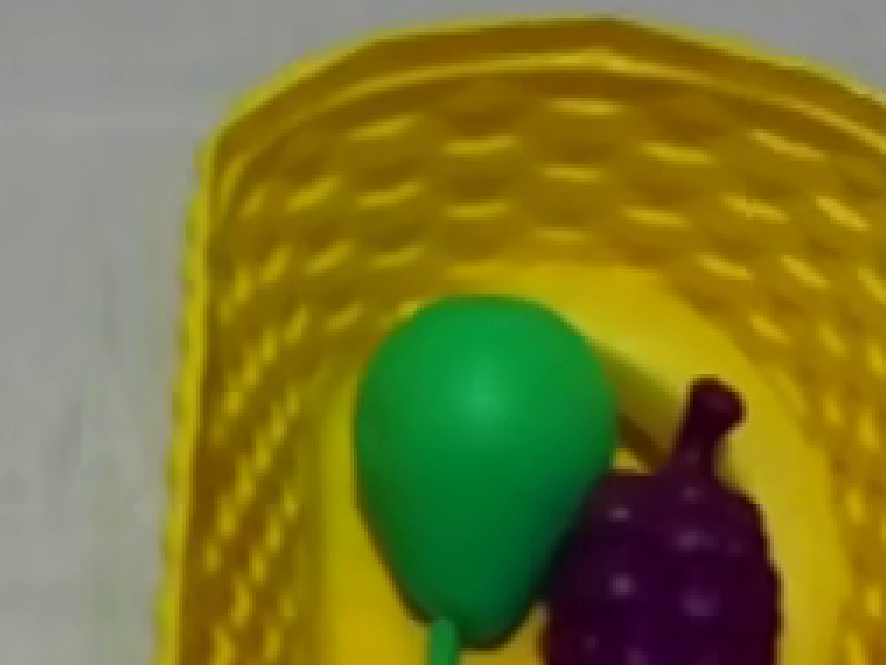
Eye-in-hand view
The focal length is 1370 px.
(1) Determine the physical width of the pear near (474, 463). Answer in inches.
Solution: Roughly 2 in
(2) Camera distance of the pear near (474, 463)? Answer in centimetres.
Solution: Roughly 31 cm
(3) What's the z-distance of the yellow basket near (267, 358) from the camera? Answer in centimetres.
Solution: Roughly 31 cm
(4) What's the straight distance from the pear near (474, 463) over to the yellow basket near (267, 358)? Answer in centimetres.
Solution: Roughly 5 cm
